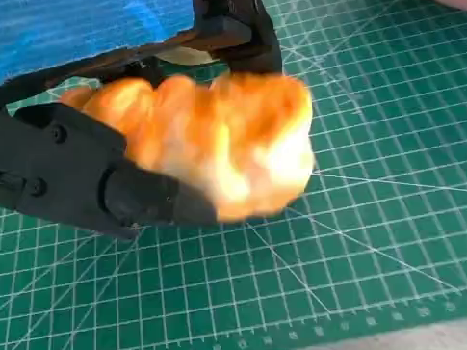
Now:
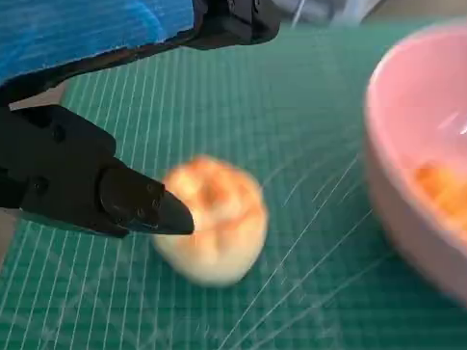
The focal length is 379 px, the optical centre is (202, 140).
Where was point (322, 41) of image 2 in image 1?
out of view
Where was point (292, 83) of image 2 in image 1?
out of view
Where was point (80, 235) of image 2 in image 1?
hidden
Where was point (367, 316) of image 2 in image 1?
[382, 58]
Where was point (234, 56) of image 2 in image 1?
out of view
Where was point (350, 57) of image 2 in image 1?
out of view
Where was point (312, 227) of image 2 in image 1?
out of view
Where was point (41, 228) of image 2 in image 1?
hidden
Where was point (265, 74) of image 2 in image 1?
out of view
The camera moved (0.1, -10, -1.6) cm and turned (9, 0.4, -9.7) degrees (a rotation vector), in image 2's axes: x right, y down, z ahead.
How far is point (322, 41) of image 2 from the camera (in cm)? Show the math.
In image 1: out of view, so can't triangulate
Depth by eye: about 40.4 cm
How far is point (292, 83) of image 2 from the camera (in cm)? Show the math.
In image 1: out of view, so can't triangulate
Depth by eye: about 36.3 cm
